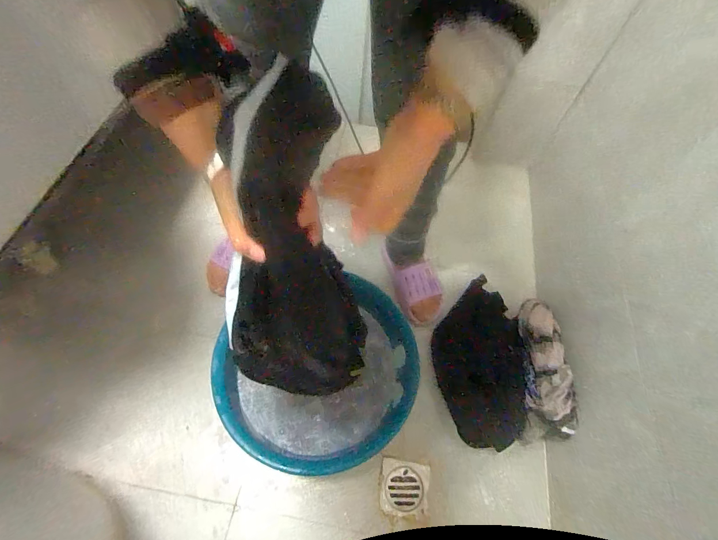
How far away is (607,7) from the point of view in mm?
767

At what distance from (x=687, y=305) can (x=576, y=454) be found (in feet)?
1.099

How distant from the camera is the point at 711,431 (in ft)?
1.413

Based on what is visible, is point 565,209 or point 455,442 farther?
point 565,209

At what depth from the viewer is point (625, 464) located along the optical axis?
0.542 metres

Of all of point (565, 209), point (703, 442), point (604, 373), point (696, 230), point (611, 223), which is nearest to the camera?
point (703, 442)

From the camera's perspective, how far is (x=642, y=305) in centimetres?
56.6

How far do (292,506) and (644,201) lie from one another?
0.823 meters

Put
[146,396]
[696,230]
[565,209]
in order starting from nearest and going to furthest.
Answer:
[696,230], [146,396], [565,209]

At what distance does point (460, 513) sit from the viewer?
69.2 centimetres

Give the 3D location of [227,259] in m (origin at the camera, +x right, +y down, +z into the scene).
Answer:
(-0.308, -0.026, 0.852)

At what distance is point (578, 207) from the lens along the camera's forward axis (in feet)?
2.681

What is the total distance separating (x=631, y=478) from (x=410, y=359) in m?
0.363

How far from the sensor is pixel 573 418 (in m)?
0.641

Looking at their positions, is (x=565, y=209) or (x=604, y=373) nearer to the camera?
(x=604, y=373)

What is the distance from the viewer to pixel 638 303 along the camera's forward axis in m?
0.574

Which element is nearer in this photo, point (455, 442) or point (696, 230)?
point (696, 230)

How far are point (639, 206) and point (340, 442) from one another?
66.8 centimetres

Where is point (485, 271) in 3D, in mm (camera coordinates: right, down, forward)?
(311, 4, 896)

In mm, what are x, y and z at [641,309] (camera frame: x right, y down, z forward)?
(439, 61, 566)

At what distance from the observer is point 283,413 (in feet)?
2.237

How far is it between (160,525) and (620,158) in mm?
1099

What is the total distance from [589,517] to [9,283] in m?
1.212
